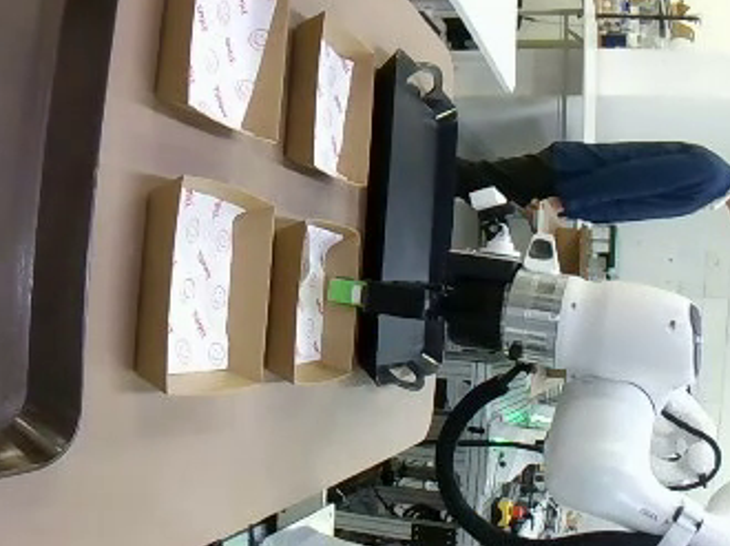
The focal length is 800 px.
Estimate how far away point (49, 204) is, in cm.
41.8
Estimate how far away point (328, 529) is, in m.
1.227
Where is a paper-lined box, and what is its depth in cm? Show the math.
Location: (202, 323)
Edges: (196, 391), (213, 182)
Apparent size = √((213 - 196)² + (391 - 182)²) = 210 px
Actual size ≈ 15.7 cm
Distance = focal length × actual size / apparent size = 800 × 15.7 / 210 = 59.8 cm
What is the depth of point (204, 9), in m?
0.547
